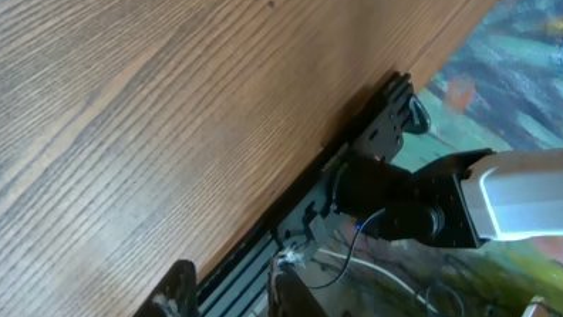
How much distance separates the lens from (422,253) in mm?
1746

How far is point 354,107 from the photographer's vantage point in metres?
0.521

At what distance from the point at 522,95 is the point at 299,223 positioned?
2.475 ft

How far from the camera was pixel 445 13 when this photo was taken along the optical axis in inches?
23.78

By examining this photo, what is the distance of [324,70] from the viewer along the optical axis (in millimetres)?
467

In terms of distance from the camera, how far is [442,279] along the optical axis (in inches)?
68.72

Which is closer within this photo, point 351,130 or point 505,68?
point 351,130

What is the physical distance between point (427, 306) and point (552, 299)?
37.0cm

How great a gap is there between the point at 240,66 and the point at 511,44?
746 millimetres

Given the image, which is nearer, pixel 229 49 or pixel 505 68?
pixel 229 49

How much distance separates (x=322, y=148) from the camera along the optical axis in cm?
50.0

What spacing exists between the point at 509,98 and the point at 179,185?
0.880m

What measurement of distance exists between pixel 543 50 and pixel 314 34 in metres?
0.657

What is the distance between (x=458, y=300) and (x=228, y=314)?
1.048m

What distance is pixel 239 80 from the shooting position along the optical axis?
392 mm

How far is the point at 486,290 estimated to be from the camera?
1599mm

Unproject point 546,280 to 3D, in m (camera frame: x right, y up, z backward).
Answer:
(0.730, -0.335, -1.377)

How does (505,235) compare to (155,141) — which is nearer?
(155,141)

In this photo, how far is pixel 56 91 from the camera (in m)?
0.285

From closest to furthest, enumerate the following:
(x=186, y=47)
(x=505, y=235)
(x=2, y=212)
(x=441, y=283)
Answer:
(x=2, y=212)
(x=186, y=47)
(x=505, y=235)
(x=441, y=283)

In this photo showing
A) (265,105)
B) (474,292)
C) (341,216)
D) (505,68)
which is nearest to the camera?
(265,105)

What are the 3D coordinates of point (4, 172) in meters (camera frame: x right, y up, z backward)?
(-0.175, -0.009, -0.277)

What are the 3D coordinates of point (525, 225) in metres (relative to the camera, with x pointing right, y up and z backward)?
(0.175, -0.047, -0.356)
